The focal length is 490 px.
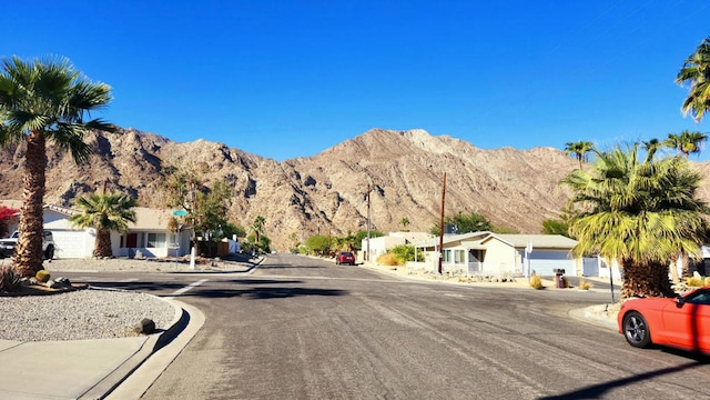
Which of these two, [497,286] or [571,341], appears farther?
[497,286]

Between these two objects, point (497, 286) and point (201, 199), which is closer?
point (497, 286)

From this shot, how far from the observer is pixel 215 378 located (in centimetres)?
645

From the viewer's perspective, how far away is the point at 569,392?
19.1 ft

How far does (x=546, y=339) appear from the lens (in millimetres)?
9609

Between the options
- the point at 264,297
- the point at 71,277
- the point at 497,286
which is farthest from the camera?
the point at 497,286

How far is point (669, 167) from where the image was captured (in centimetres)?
1365

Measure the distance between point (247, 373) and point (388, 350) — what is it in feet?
8.18

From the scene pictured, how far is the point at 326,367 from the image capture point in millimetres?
6961

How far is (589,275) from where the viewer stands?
40500 millimetres

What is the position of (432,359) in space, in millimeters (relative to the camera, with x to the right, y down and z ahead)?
(1178, 2432, 7496)

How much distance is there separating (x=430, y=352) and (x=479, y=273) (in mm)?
29530

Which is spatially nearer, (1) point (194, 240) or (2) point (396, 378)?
(2) point (396, 378)

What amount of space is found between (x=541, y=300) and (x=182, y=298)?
13.4 m

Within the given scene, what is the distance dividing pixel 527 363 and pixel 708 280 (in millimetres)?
27800

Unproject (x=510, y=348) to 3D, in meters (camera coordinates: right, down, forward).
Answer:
(2.70, 2.57, 8.50)

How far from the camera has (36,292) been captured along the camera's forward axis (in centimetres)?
1302

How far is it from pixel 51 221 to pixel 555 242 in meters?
40.3

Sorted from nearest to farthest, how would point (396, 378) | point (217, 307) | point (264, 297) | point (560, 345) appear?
1. point (396, 378)
2. point (560, 345)
3. point (217, 307)
4. point (264, 297)

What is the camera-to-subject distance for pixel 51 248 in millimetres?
33250

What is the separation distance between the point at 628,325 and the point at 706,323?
6.21 feet

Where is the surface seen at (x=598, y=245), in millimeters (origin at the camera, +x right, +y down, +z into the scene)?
(7034, 1298, 14172)

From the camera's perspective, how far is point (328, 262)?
6219 cm
